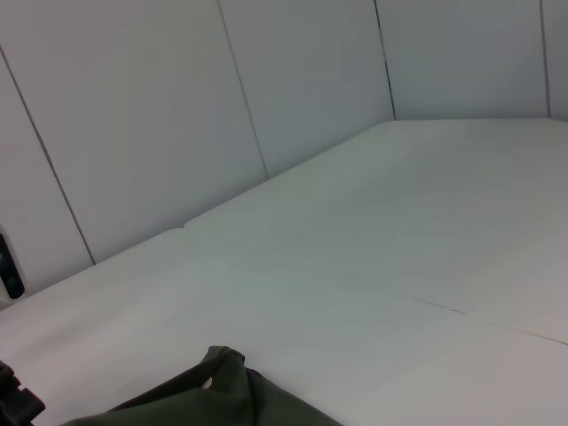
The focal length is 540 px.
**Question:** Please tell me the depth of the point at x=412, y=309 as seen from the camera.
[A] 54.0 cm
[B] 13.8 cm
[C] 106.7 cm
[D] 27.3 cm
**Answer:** A

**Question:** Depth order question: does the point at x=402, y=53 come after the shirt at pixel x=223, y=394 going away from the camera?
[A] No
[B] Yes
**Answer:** B

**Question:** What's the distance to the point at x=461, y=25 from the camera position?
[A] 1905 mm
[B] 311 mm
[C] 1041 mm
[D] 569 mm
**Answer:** C

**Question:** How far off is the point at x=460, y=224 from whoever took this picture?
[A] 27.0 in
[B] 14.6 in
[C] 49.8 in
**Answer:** A

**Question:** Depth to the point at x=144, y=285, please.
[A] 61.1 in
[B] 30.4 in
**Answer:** B

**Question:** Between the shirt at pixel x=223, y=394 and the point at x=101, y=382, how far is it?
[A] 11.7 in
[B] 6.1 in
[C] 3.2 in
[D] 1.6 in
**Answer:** B

